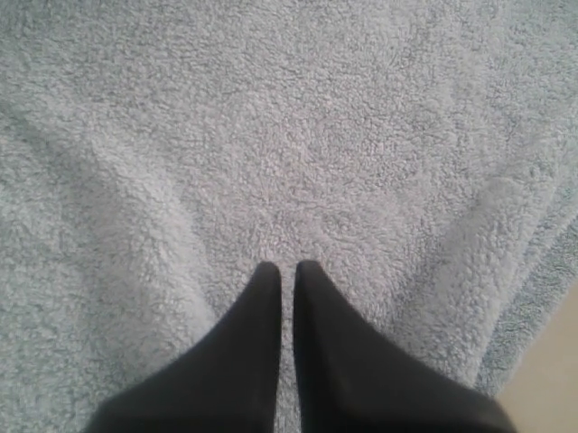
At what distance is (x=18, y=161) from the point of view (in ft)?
0.539

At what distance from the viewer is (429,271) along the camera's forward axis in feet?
0.671

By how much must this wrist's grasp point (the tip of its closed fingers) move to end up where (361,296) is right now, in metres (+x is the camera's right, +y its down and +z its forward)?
(0.030, 0.012, 0.074)

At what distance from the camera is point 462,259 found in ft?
0.649

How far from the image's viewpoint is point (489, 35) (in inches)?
9.96

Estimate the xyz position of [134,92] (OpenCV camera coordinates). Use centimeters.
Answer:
(-6.3, -4.3, 18.4)

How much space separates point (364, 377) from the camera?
0.063m

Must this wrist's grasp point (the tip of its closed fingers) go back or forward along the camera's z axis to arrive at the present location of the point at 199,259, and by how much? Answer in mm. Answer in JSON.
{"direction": "forward", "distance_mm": 56}

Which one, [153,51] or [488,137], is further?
[488,137]

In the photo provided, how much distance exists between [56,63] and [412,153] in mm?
161

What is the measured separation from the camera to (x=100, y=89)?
0.180 metres

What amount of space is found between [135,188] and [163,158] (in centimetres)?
1.7

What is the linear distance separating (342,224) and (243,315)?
11.9 centimetres

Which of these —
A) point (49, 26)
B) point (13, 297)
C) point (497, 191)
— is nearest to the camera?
point (13, 297)

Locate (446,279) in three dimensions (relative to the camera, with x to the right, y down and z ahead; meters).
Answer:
(0.070, 0.037, 0.196)

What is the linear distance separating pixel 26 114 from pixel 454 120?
0.195m

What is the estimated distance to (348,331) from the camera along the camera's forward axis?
0.080m

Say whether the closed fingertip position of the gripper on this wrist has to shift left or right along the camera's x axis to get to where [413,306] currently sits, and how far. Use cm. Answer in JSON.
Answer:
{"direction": "right", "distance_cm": 5.4}

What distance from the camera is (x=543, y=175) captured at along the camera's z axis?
0.218m

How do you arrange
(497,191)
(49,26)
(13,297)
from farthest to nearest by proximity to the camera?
(497,191)
(49,26)
(13,297)

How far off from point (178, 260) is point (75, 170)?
0.051m

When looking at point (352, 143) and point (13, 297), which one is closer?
point (13, 297)

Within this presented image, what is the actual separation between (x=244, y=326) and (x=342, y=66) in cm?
16.7

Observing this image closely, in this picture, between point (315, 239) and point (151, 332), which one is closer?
point (151, 332)

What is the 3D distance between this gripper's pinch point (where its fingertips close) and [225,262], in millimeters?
66

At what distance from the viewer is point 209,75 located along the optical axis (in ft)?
0.644

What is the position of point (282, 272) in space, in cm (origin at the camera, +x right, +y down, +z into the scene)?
(-0.2, 3.2, 18.6)
